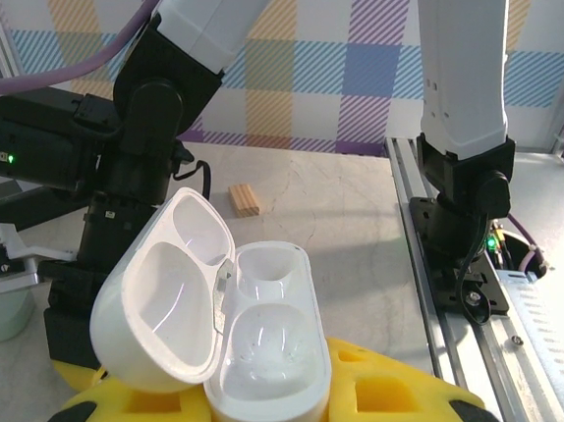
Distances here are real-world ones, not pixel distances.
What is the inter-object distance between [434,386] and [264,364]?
0.03 meters

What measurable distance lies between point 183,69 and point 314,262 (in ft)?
0.87

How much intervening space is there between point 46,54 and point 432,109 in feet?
2.36

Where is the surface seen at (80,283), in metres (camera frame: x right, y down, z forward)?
(-0.137, 0.049, 0.256)

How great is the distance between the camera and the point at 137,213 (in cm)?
28.2

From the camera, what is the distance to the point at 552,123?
2.229 feet

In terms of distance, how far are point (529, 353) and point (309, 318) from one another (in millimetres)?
369

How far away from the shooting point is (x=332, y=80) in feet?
2.24

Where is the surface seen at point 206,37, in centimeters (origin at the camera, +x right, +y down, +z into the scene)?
(-4.8, -11.0, 24.2)

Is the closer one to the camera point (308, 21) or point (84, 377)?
point (84, 377)

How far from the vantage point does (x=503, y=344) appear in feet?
1.17

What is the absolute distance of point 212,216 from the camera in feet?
0.33

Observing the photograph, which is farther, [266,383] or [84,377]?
[84,377]

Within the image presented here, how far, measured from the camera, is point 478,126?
33.9 centimetres

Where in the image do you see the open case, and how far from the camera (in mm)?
(264,342), 67 mm

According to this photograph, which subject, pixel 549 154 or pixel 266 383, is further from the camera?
pixel 549 154

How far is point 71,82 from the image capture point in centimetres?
74.4

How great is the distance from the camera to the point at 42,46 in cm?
70.9
